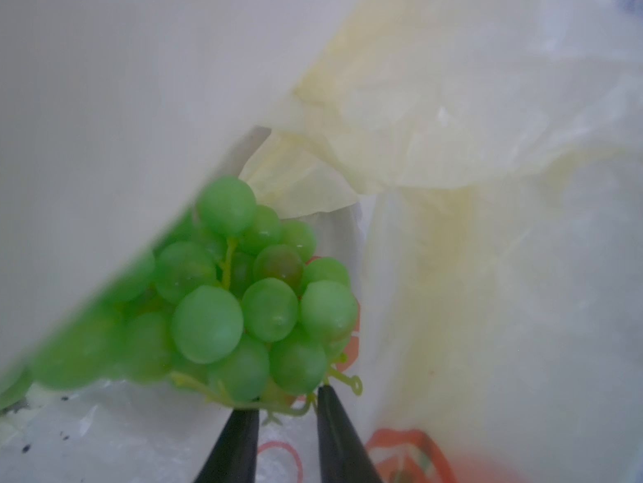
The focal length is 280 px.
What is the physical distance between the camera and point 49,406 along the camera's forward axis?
0.095 metres

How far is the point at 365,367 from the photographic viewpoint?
15.2 cm

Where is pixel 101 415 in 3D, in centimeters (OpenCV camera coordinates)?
(-8.9, 6.6, 10.2)

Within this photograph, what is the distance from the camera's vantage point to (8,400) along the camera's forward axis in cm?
8.3

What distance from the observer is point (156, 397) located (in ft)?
0.365

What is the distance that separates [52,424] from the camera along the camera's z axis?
95mm

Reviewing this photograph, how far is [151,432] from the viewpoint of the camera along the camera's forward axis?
0.109m

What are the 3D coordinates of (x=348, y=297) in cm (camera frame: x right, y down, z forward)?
(0.8, 1.7, 9.3)

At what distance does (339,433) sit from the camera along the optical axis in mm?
71

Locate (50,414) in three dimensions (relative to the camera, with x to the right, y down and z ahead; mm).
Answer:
(-105, 63, 95)

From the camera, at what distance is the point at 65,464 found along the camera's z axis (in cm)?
9.6

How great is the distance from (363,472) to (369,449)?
0.342 feet

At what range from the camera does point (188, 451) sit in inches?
4.52
